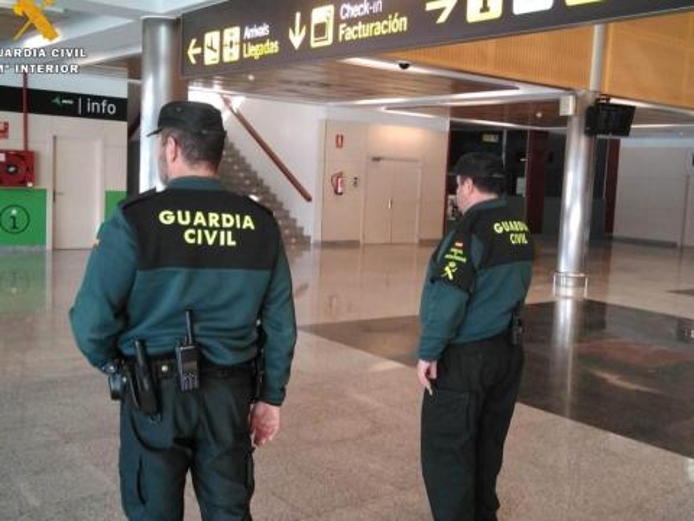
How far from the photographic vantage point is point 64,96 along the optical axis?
1316 cm

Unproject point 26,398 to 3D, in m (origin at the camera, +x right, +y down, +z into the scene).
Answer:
(-2.06, 0.89, 5.14)

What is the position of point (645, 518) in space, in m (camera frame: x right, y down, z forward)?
(1.40, 1.21, 3.60)

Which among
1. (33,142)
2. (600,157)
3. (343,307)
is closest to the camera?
(343,307)

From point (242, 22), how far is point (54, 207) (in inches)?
315

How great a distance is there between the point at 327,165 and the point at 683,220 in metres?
10.4

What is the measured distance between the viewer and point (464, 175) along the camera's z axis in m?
3.09

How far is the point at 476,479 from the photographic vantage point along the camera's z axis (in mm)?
3229

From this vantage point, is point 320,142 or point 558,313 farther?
point 320,142

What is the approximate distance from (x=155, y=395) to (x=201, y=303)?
0.92 ft

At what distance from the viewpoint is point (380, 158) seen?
1708 cm

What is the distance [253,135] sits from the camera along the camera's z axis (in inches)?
667

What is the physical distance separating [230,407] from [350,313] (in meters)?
6.50

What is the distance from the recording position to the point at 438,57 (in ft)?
29.5

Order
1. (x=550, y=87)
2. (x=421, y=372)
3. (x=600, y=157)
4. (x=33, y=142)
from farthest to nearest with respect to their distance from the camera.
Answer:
(x=600, y=157) > (x=33, y=142) > (x=550, y=87) > (x=421, y=372)

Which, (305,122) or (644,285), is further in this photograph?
(305,122)

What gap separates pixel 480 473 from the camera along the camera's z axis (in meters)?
3.22

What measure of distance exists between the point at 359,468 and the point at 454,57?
20.6 feet

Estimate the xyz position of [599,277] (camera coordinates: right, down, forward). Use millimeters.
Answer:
(4245, 280, 13004)

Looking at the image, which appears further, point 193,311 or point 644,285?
point 644,285

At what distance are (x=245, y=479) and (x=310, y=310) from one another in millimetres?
6476

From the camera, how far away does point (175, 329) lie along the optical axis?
2.23 meters

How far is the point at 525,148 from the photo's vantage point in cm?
2223
